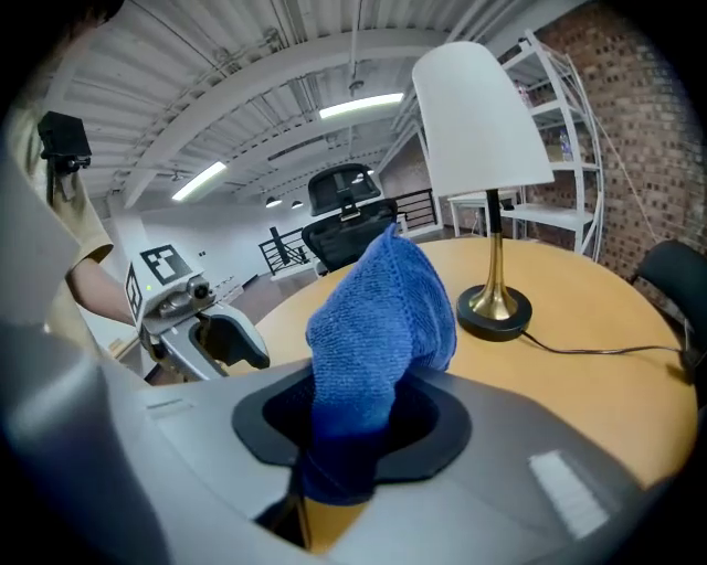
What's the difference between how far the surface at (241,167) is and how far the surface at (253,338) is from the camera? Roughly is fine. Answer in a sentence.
Measured from the camera, the surface at (241,167) sits behind the surface at (253,338) by 262 cm.
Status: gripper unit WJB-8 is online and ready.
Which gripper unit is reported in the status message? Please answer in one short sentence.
The reported gripper unit is WJB-8.
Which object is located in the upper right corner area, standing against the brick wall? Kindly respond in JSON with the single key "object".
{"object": "white shelving unit"}
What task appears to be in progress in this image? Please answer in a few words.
Handling a cloth with a gripper, possibly to wipe.
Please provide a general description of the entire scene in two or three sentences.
A gripper holds a blue cloth near a round, light wooden table on which a lamp with a white shade stands. A person with a second gripper device is partly visible at the left. The surrounding room has a white beamed ceiling with bright lights, dark chairs, white shelving and a brick wall.
